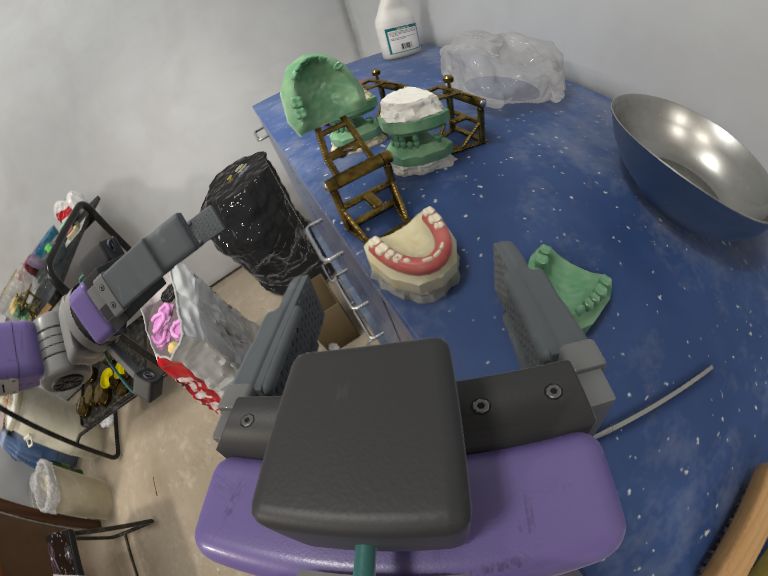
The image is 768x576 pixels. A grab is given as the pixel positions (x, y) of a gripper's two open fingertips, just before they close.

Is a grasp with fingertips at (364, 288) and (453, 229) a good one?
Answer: Yes

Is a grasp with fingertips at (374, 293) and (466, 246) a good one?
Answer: Yes

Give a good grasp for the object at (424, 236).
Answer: [[357, 276], [471, 252]]

